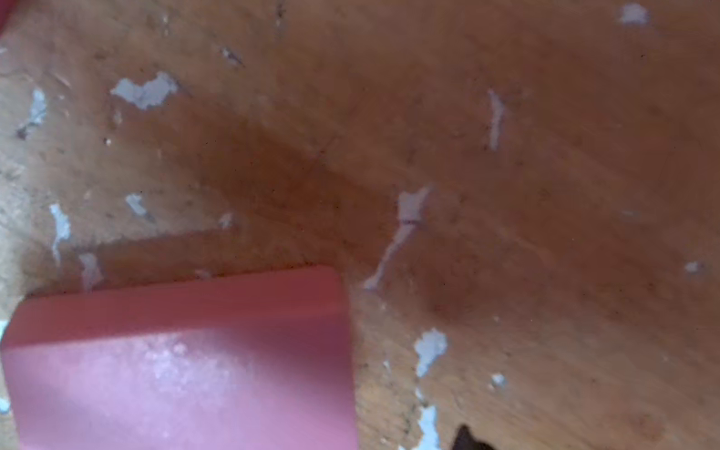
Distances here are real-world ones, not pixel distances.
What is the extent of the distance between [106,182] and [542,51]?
8.3 cm

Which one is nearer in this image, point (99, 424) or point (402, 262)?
point (99, 424)

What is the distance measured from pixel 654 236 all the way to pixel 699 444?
0.048m

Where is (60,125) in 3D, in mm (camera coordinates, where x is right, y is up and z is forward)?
(-55, 17, 104)

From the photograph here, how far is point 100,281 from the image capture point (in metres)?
0.117

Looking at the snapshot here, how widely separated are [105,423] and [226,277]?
33 mm

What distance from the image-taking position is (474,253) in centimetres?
13.2

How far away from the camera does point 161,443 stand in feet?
0.372

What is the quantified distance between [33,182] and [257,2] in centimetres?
5.3

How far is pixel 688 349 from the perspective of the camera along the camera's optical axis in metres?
0.151

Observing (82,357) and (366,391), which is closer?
(82,357)

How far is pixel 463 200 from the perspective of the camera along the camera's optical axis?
5.02 inches

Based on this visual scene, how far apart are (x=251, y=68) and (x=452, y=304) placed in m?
0.060

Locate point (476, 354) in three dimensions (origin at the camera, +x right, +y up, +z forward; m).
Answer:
(0.021, -0.024, 0.141)

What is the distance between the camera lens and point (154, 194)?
0.371 ft

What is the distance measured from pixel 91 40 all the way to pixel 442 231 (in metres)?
0.075

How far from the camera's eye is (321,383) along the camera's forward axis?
0.115m

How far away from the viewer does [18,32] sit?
96mm

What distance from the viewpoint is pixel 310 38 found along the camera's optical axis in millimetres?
109

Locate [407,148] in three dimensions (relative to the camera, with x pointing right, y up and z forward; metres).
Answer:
(0.008, 0.014, 0.121)
